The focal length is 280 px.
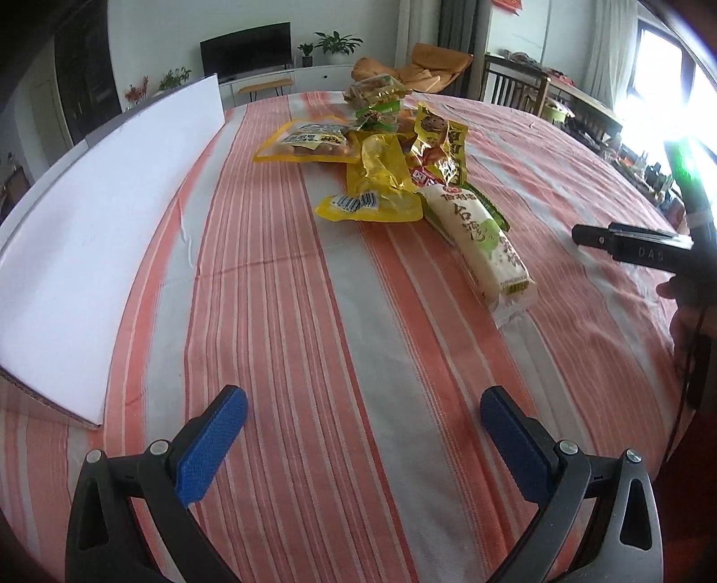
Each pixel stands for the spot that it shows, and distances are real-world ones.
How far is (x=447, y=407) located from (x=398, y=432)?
25 mm

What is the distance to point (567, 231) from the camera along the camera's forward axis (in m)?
0.192

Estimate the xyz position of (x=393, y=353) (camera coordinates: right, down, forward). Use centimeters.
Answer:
(1.4, 2.1, 12.6)

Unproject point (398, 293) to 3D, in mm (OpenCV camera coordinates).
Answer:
(19, -8, 146)

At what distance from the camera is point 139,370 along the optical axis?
4.44 inches

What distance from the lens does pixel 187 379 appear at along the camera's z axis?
0.113m

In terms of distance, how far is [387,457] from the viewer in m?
0.099

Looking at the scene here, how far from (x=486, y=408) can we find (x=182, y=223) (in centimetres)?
24.5

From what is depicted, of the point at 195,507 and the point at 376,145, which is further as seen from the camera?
the point at 376,145

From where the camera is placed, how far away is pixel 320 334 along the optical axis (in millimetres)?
131

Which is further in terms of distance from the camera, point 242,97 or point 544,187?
point 242,97

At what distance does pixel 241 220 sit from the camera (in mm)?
183

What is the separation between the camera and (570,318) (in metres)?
0.138

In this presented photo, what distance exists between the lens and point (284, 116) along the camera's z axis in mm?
344

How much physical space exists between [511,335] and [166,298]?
0.203 m

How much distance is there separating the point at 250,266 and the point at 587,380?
0.210 metres

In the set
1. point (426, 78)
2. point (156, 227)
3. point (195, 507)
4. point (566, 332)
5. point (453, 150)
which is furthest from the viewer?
point (426, 78)
